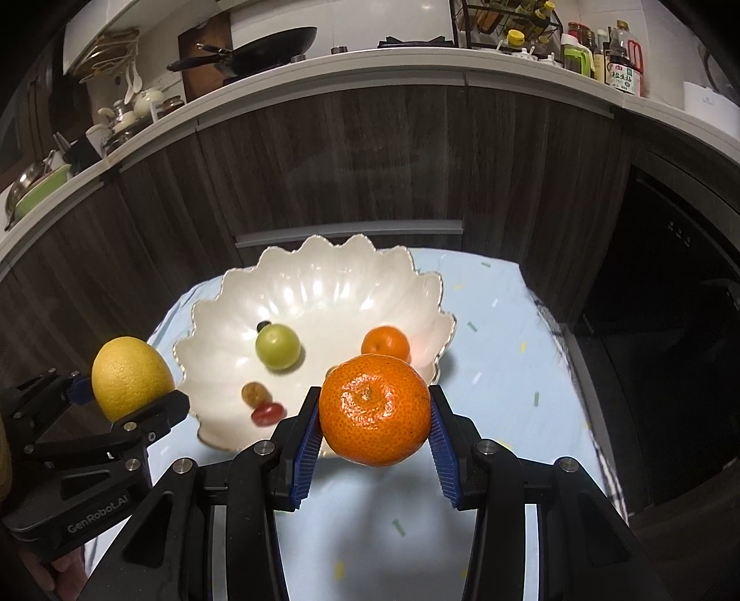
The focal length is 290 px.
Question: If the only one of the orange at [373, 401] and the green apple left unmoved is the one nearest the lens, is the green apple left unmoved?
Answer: no

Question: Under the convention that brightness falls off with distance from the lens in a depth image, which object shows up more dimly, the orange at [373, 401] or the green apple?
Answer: the green apple

